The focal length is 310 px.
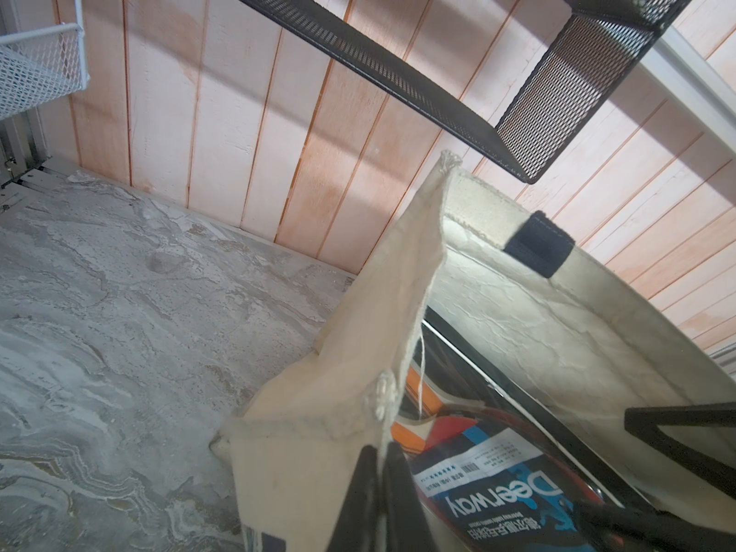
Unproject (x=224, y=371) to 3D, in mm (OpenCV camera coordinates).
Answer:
(-136, 86, 302)

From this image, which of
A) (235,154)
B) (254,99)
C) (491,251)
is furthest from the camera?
(235,154)

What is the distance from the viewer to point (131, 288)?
1.040 ft

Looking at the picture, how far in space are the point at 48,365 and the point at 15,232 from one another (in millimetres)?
142

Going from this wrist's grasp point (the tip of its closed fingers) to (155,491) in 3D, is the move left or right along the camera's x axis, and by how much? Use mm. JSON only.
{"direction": "left", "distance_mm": 159}

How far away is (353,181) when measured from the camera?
1.306 feet

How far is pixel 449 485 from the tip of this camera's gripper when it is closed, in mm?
155

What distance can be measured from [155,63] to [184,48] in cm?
3.6

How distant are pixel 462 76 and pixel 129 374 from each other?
0.404m

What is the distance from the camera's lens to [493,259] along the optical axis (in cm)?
16.3

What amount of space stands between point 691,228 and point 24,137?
830mm

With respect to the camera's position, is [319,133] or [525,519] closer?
[525,519]

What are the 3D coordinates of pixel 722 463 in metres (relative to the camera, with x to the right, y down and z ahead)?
(0.185, 0.091, 0.149)

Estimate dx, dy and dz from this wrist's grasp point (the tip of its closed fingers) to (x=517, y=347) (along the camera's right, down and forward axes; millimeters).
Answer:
(94, -8, 104)

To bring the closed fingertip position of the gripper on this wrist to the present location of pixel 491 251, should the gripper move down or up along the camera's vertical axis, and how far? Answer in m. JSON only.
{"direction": "up", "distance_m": 0.064}

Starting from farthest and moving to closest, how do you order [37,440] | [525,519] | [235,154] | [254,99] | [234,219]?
[234,219] > [235,154] > [254,99] > [37,440] > [525,519]

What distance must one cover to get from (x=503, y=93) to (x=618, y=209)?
0.756 feet

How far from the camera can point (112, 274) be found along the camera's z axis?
31.8cm

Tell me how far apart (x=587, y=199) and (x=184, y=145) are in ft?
1.668

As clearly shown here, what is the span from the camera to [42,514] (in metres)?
0.203

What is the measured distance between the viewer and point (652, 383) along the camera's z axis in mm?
169

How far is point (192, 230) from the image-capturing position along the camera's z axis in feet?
1.290

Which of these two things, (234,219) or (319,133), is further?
(234,219)

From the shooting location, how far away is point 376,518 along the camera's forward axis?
0.225ft

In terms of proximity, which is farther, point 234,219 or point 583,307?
point 234,219

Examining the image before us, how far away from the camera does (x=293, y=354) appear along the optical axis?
342 mm

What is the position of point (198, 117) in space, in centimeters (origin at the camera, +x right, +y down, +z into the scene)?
(-18.8, -16.5, 35.8)
